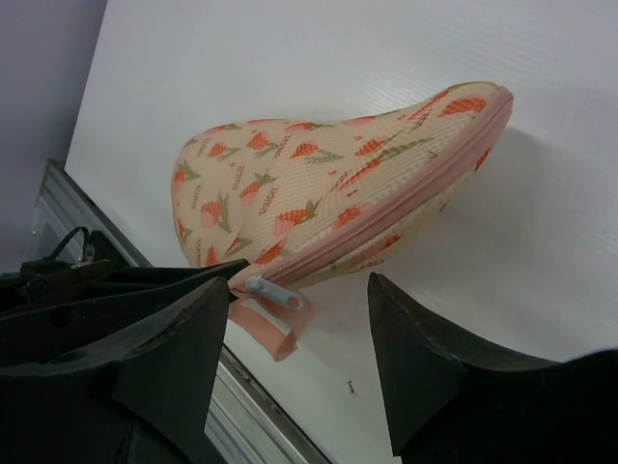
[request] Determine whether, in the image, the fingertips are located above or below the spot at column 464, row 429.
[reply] The fingertips appear above the spot at column 464, row 429 in the image.
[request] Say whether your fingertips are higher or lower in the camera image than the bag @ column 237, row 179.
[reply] The fingertips are lower in the camera image.
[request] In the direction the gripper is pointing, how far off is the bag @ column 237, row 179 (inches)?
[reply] 4.4 inches along the approach axis.
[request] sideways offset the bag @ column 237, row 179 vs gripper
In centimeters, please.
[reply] 4.4 centimeters to the left, approximately.
